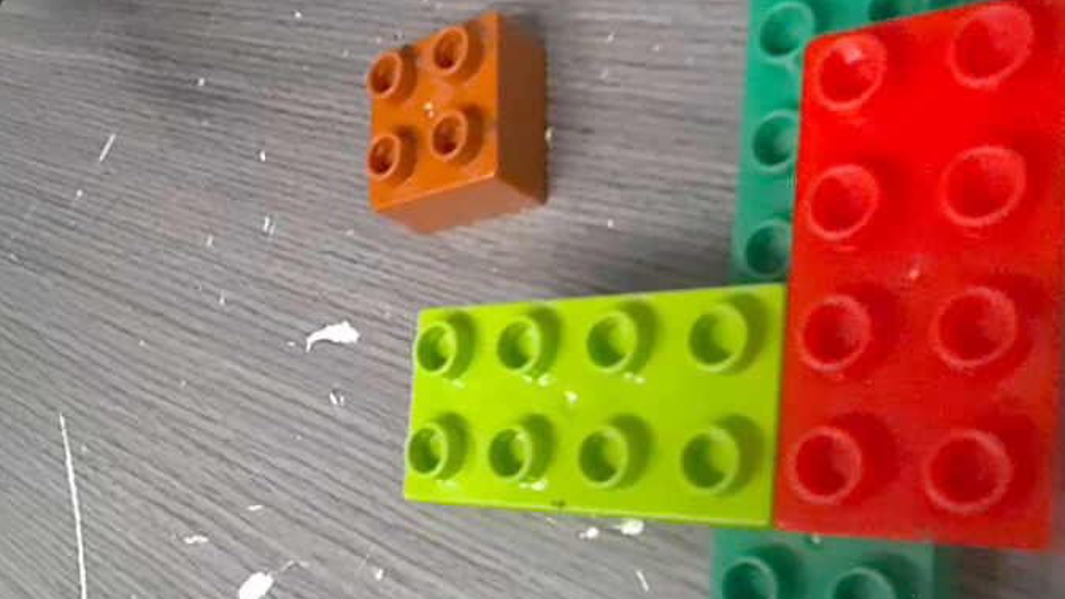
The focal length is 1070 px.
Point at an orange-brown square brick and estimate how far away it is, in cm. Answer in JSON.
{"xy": [456, 94], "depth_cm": 21.4}
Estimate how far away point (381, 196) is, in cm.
22.4
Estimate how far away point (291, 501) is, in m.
0.262
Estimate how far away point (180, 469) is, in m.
0.290
